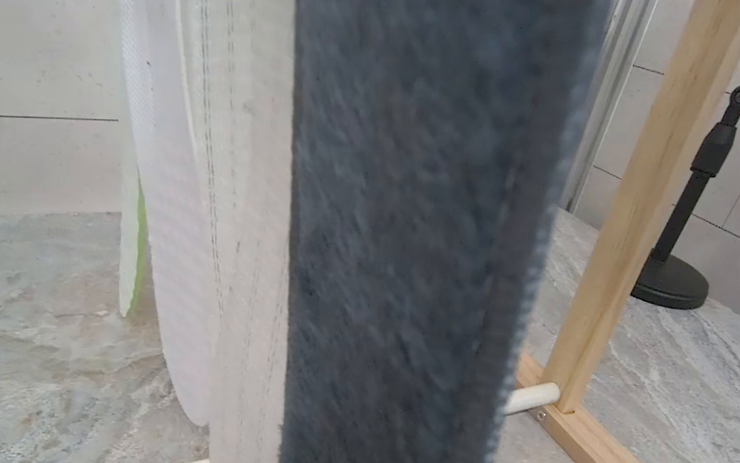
Is the gap between the camera and the spot at pixel (7, 91) smaller than 600 millimetres?
Yep
If I'm looking through this camera, how far away is the spot at pixel (716, 244)? Answer in a sentence.
That's 645 millimetres.
How far from the camera would you say the spot at pixel (568, 391) is? Answer in a sentence.
I'd estimate 343 millimetres.
Looking at this photo, what's the depth of the spot at pixel (124, 370)? Tell me briefly.
Around 318 millimetres.
What's the camera depth reading for the spot at pixel (26, 451)? Answer in a sentence.
The spot at pixel (26, 451) sits about 252 millimetres away.
Compute the depth of the spot at pixel (51, 67) in camera coordinates. Tell me briefly.
482 millimetres, roughly.
